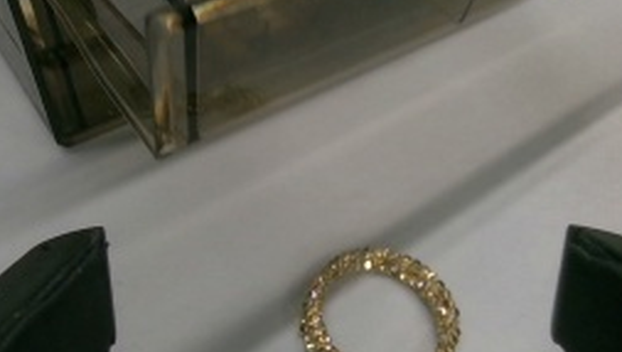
Which is at a greater distance from the camera, the spot at column 72, row 104 or the spot at column 242, row 8? Format: JSON
Answer:
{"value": "spot at column 72, row 104"}
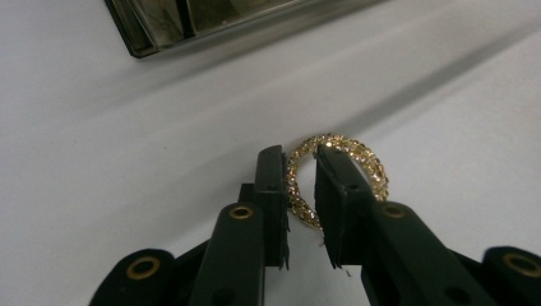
Which is at a greater distance from the camera, the spot at column 100, row 162 or the spot at column 398, row 58? Format: JSON
Answer:
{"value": "spot at column 398, row 58"}
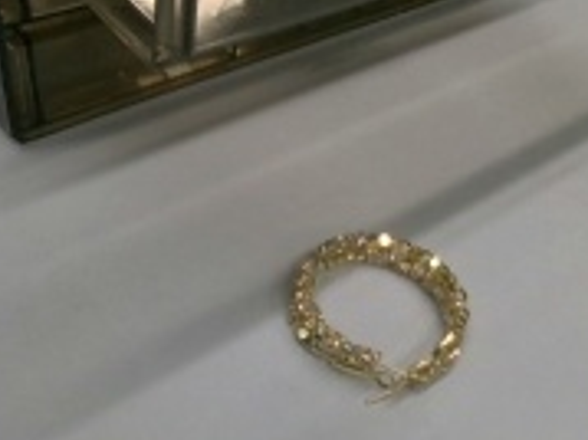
Which is at a greater distance from the camera, the spot at column 540, row 352 or the spot at column 106, row 90? Format: JSON
Answer:
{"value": "spot at column 106, row 90"}
